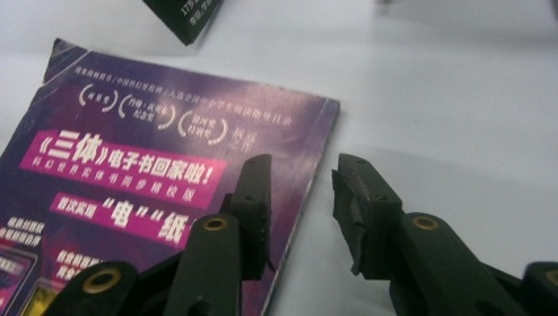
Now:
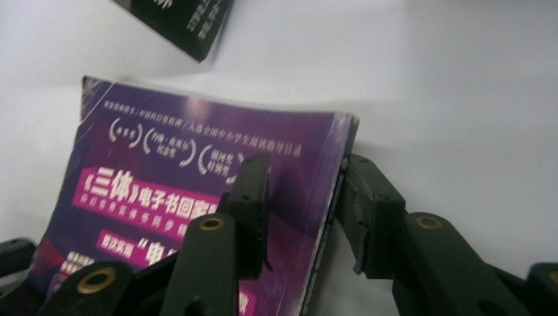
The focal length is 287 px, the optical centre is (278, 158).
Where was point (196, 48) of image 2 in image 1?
[186, 31]
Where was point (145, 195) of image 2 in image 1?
[115, 157]
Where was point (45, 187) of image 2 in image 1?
out of view
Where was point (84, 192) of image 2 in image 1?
[38, 155]
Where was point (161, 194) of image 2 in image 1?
[134, 155]
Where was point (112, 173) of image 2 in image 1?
[77, 136]
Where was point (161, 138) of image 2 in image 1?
[138, 104]
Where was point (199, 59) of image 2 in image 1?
[186, 43]
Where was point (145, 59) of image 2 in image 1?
[126, 38]
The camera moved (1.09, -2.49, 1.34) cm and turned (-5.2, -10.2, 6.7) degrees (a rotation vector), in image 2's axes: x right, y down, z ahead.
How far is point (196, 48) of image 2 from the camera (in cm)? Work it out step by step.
Same point in image 1: (186, 31)
Lens distortion: small
Corrected for the turn = (186, 31) rotated by (5.2, 10.2, -6.7) degrees = (222, 14)
Disparity in y = 14 − 48 = -34 px
Pixels from centre = 14 − 158 = -144 px
Depth = (focal length × move down − pixels from centre × move ahead) / disparity = (287 × (-2.49) − (-144) × 1.34) / (-34) = (-714.63 − (-192.96)) / (-34) = -521.67 / (-34) = 15.3 cm
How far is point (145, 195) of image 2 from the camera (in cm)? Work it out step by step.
Same point in image 1: (115, 157)
Lens distortion: small
Corrected for the turn = (115, 157) rotated by (5.2, 10.2, -6.7) degrees = (176, 147)
Disparity in y = 147 − 195 = -48 px
Pixels from centre = 147 − 158 = -11 px
Depth = (focal length × move down − pixels from centre × move ahead) / disparity = (287 × (-2.49) − (-11) × 1.34) / (-48) = (-714.63 − (-14.74)) / (-48) = -699.89 / (-48) = 14.6 cm
